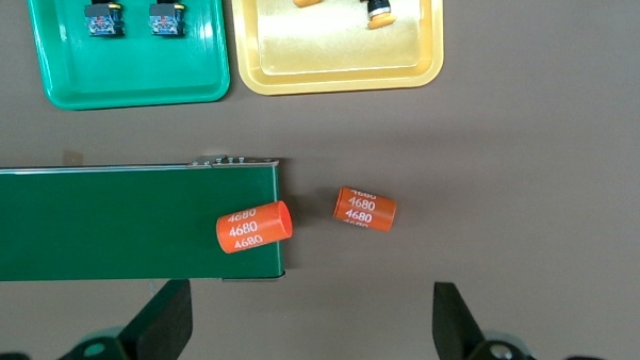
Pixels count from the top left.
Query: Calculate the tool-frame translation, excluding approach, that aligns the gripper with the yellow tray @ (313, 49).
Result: 2.5 cm left, 13.8 cm up
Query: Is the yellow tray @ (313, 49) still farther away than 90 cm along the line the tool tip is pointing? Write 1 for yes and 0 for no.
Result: 0
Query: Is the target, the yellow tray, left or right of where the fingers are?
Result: left
